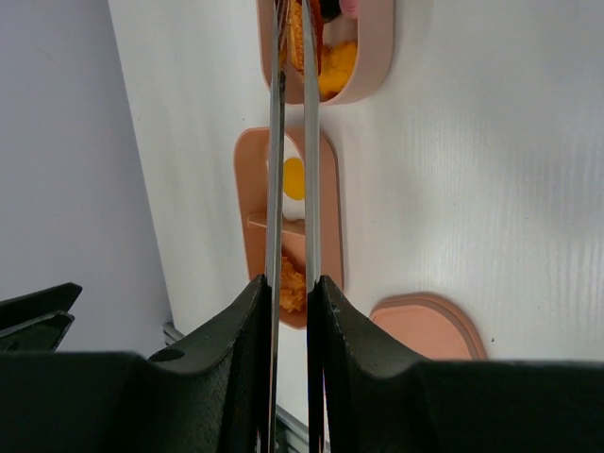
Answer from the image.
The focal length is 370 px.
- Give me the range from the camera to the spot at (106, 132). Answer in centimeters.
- 68cm
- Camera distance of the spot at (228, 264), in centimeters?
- 51cm
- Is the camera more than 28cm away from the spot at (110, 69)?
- Yes
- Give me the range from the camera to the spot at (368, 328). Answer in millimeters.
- 88mm
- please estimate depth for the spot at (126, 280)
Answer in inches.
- 29in
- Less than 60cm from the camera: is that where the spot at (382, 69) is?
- Yes
